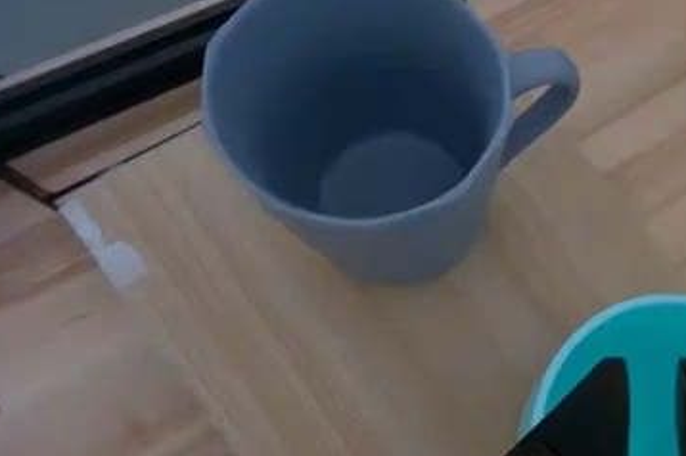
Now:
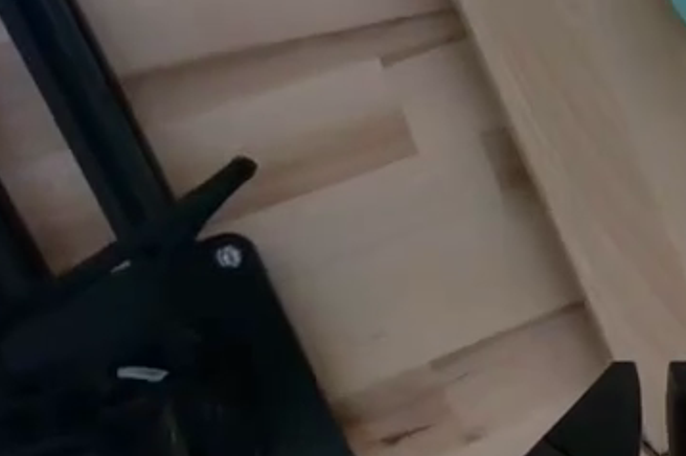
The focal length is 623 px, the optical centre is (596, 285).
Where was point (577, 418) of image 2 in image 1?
on the gripper
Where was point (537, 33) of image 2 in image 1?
out of view
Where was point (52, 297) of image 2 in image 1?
out of view
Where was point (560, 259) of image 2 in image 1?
out of view
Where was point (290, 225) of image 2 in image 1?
out of view
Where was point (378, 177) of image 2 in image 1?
out of view
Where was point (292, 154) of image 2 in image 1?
out of view
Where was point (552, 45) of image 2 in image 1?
out of view
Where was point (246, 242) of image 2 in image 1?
out of view
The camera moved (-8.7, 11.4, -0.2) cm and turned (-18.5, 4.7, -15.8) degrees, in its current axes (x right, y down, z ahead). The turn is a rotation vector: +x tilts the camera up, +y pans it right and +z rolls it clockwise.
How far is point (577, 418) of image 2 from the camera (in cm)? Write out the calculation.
Match in image 1: it moves with the camera, so can't triangulate
Estimated depth ≈ 8.0 cm
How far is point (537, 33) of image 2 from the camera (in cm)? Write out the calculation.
Match in image 1: out of view, so can't triangulate
Estimated depth ≈ 25.6 cm
